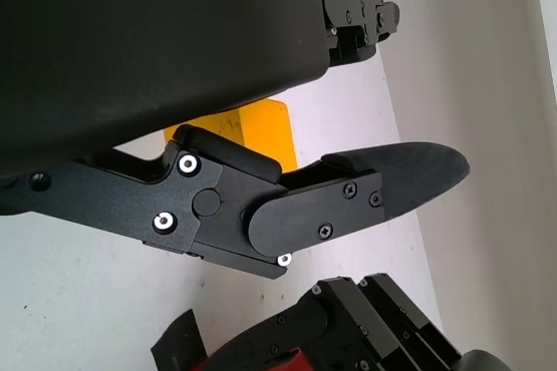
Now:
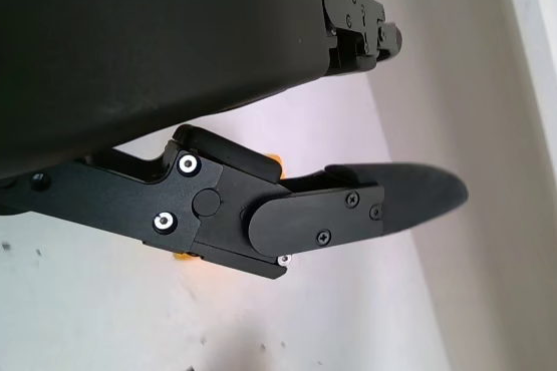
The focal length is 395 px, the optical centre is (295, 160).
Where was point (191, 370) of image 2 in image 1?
[190, 312]
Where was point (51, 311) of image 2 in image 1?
[49, 237]
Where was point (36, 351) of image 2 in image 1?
[34, 275]
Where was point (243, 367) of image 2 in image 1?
[242, 313]
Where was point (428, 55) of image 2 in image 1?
[441, 23]
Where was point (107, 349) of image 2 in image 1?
[106, 281]
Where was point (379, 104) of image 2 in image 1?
[389, 72]
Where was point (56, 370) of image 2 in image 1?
[55, 295]
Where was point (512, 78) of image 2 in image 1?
[527, 50]
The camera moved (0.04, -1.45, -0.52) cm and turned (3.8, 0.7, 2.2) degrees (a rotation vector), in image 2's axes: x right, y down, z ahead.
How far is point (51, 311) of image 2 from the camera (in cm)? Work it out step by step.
In image 1: (49, 237)
Lens distortion: small
With the camera's turn undone = (49, 237) rotated by (-3.8, -0.7, -2.2) degrees = (42, 275)
Parallax in y = 275 - 311 = -36 px
Pixels from centre = 275 - 160 = 115 px
Depth = (focal length * move down - pixels from centre * move ahead) / parallax = (395 * (-1.45) - 115 * (-0.52)) / (-36) = (-572.75 - (-59.8)) / (-36) = -512.95 / (-36) = 14.2 cm
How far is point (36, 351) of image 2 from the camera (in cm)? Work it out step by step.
In image 1: (34, 275)
Lens distortion: small
With the camera's turn undone = (34, 275) rotated by (-3.8, -0.7, -2.2) degrees = (26, 316)
Parallax in y = 316 - 351 = -35 px
Pixels from centre = 316 - 160 = 156 px
Depth = (focal length * move down - pixels from centre * move ahead) / parallax = (395 * (-1.45) - 156 * (-0.52)) / (-35) = (-572.75 - (-81.12)) / (-35) = -491.63 / (-35) = 14.0 cm
